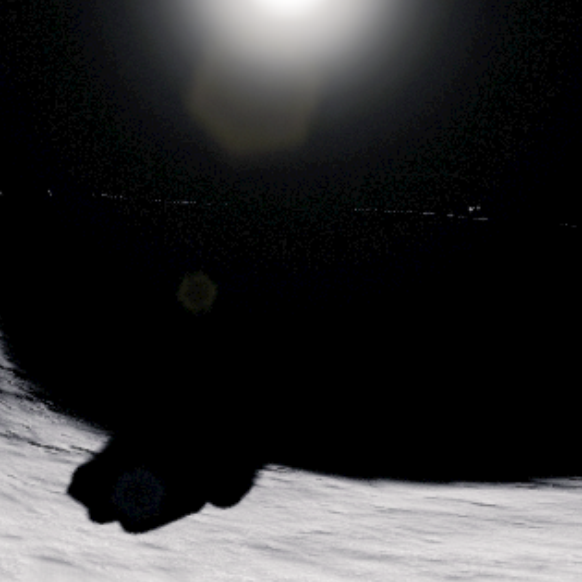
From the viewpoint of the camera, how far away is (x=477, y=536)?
13256mm

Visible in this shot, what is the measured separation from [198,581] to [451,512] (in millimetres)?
9009

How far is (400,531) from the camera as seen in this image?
514 inches

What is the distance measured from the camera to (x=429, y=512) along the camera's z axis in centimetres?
1513

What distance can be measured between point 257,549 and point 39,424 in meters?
11.1

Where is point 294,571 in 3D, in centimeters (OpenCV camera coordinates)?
(5, 472, 945)

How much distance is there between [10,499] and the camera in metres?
10.6

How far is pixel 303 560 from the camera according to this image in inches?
403

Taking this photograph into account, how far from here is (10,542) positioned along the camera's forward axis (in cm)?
823

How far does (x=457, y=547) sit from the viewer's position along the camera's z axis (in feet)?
39.9

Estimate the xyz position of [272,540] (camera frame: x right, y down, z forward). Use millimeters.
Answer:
(-386, 5015, 11300)

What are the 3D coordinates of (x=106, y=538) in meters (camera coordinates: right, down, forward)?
(-3.25, 4.41, 9.52)

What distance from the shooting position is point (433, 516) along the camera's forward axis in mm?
14771

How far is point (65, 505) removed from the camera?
36.7 feet
